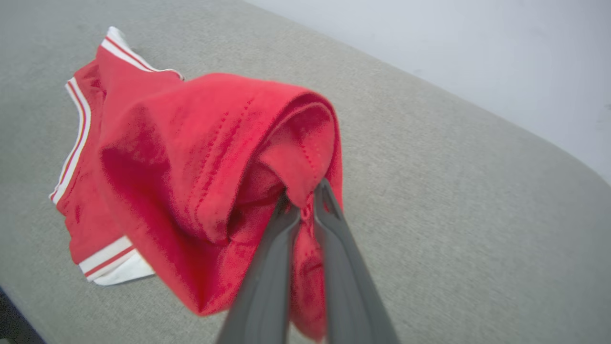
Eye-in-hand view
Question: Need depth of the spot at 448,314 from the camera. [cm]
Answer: It's roughly 18.6 cm from the lens.

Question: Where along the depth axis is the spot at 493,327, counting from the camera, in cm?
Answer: 18.4 cm.

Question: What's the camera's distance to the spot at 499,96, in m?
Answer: Estimated at 0.481 m.

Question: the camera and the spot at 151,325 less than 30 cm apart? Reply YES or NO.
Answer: YES

